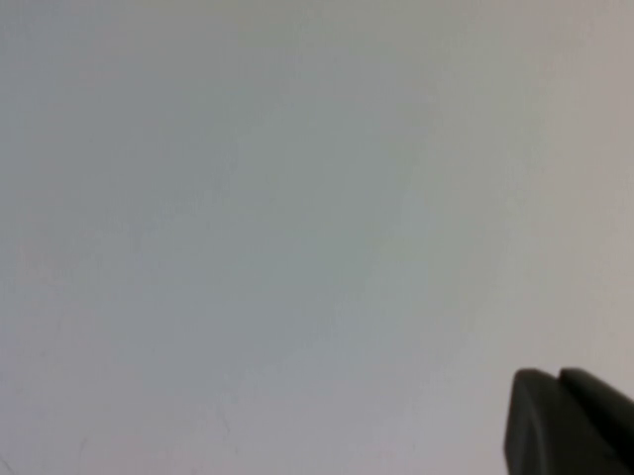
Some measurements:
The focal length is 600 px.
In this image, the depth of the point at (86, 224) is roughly 551 millimeters.
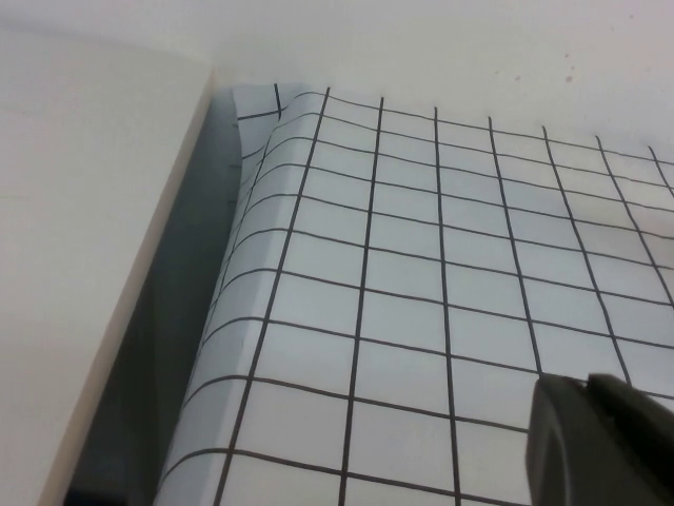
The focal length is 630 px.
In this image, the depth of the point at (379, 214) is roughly 444 millimeters.
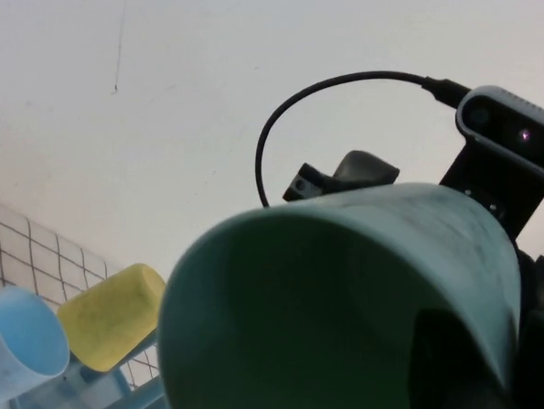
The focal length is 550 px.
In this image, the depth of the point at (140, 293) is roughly 518 millimeters.
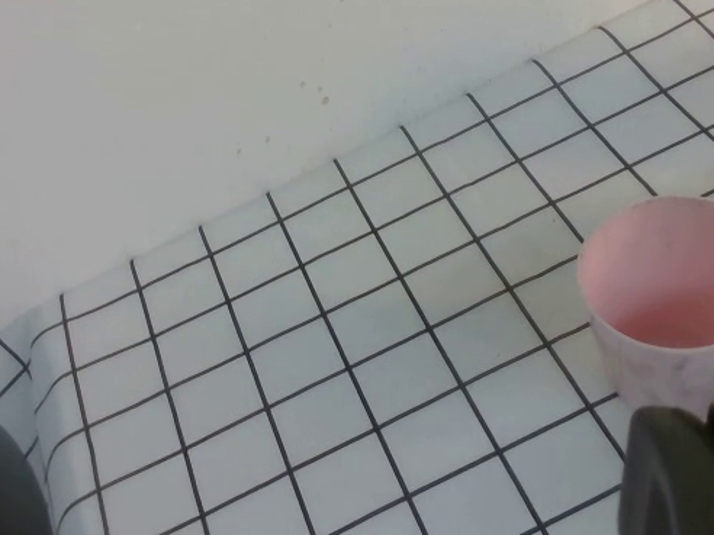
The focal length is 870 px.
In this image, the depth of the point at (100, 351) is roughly 549 millimeters.
